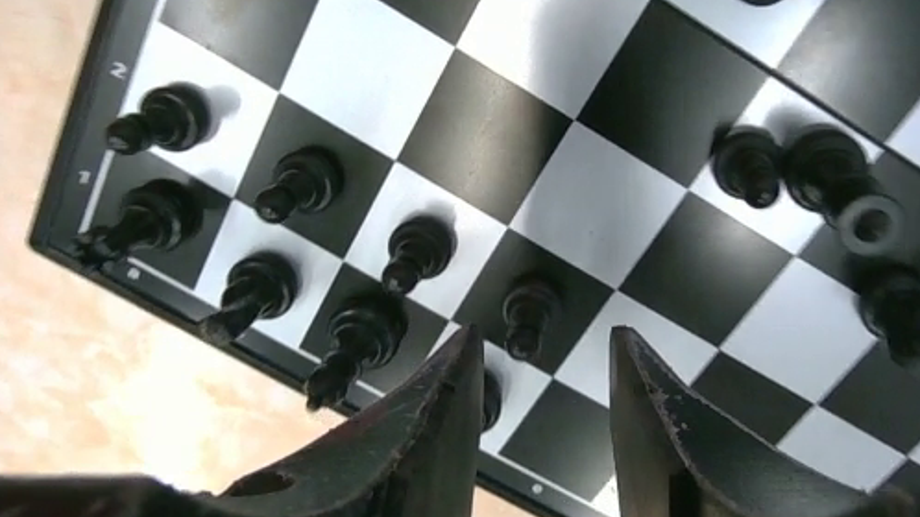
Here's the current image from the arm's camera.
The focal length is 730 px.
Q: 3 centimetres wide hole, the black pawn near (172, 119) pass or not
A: Yes
